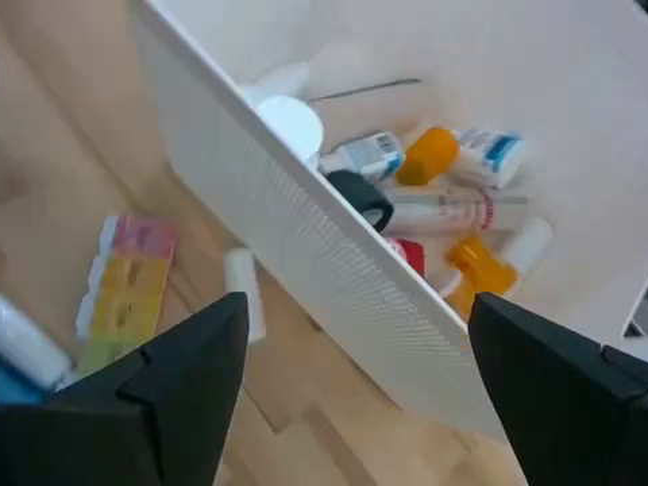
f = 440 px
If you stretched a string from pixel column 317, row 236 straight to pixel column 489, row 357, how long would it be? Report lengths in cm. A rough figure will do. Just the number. 16
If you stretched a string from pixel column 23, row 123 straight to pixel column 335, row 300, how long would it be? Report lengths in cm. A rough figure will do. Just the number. 31
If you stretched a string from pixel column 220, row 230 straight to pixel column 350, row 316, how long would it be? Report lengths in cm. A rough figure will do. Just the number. 16
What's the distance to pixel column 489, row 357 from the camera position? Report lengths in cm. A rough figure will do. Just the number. 10
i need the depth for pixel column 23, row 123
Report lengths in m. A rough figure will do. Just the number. 0.38
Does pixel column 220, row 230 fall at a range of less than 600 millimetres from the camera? yes
